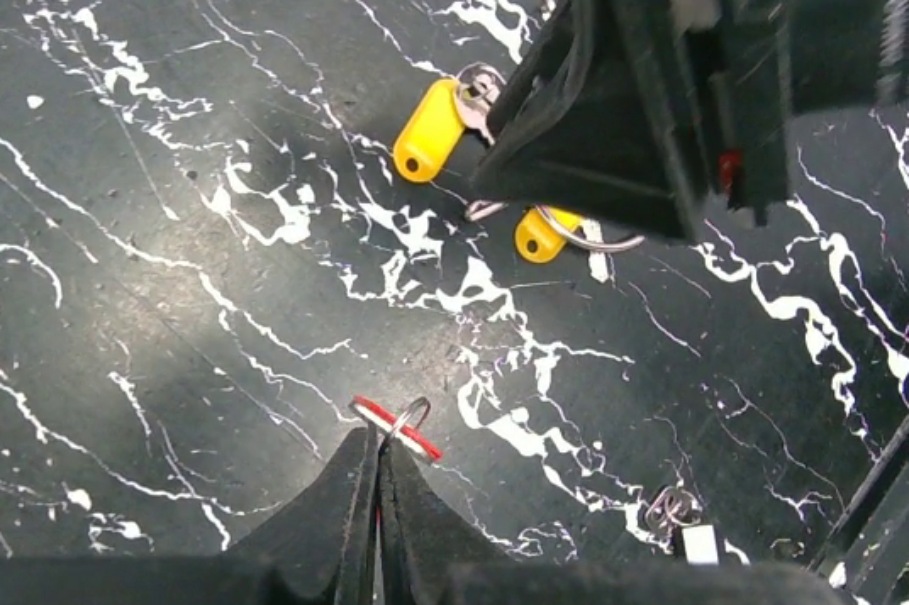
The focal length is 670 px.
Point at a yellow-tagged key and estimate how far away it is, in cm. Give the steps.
Pixel: (433, 131)
Opposite edges: (403, 177), (453, 99)
Size in the image = sqrt((453 - 403)^2 + (177 - 99)^2) = 93 px
Real size: about 4.1 cm
Distance = focal length * real size / size in the image = 670 * 4.1 / 93 = 29.5 cm
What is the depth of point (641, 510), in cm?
31.8
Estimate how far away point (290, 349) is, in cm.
26.9
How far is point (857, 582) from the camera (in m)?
0.362
